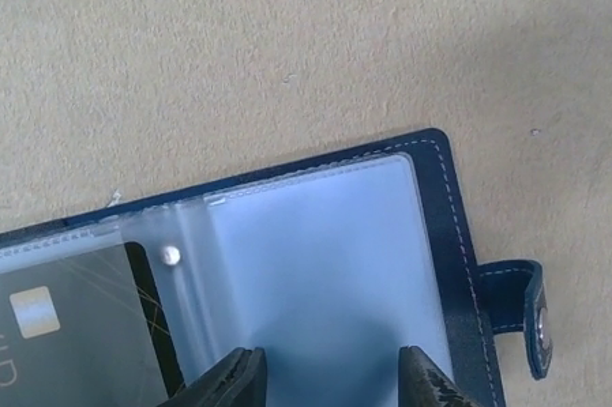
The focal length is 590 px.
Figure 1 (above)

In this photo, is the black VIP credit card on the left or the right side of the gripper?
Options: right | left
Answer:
left
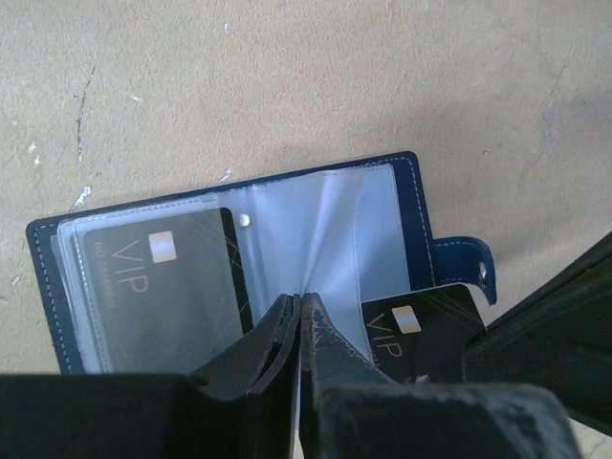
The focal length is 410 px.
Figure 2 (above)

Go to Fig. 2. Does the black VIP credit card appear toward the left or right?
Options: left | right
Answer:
right
